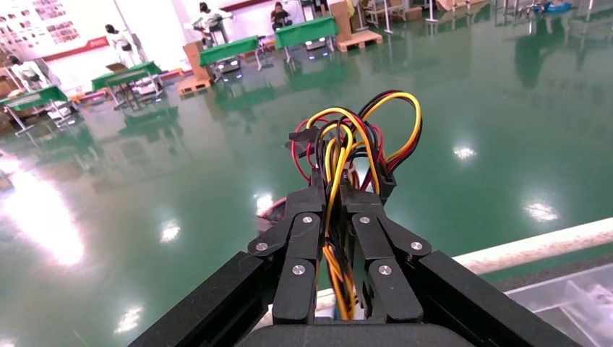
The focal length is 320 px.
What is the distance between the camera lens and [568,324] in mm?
355
